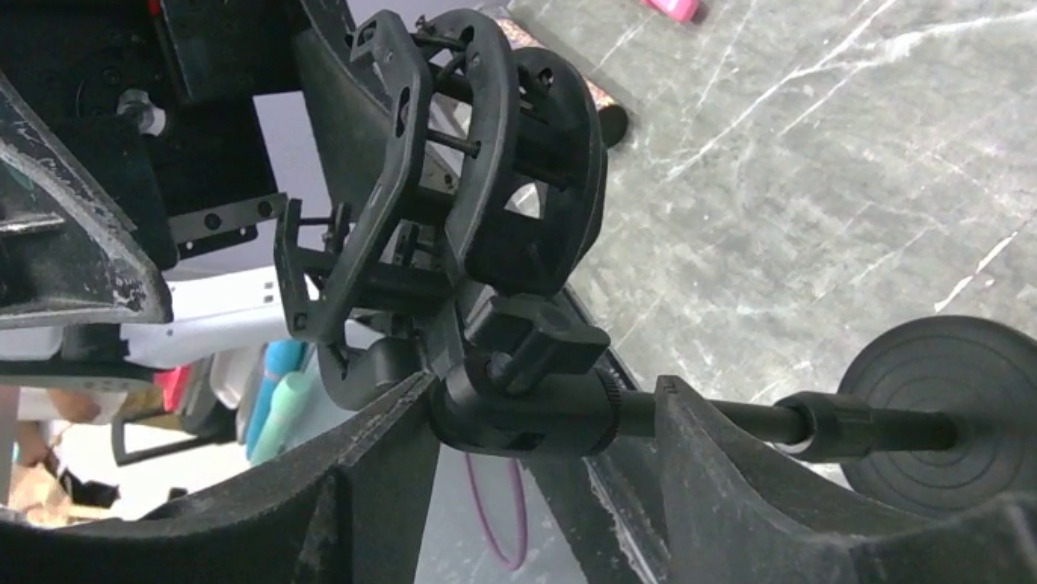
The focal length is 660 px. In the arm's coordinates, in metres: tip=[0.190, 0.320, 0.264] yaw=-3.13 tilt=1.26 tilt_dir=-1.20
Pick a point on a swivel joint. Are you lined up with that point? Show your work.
Swivel joint: pixel (523, 403)
Where the gripper would land if it went straight down: (545, 383)
Offset right in the picture ≈ 0.006 m (measured parallel to the ground, though from here the point appears left of the landing spot)
Offset up in the picture ≈ -0.005 m
Picture right, in the arm's axes = (cos(yaw), sin(yaw)) = (cos(-3.13), sin(-3.13)) = (-1.000, -0.012)
Picture up, in the arm's axes = (-sin(yaw), cos(yaw)) = (0.012, -1.000)
Move = offset right × picture right + offset up × picture up = 0.006 × (-1.000, -0.012) + (-0.005) × (0.012, -1.000) = (-0.006, 0.005) m
New position = tip + move = (0.190, 0.320) + (-0.006, 0.005) = (0.184, 0.325) m
Distance to move = √((-0.006)² + 0.005²) = 0.008 m
Lined up (within 0.02 m)? 0.008 < 0.02, so yes
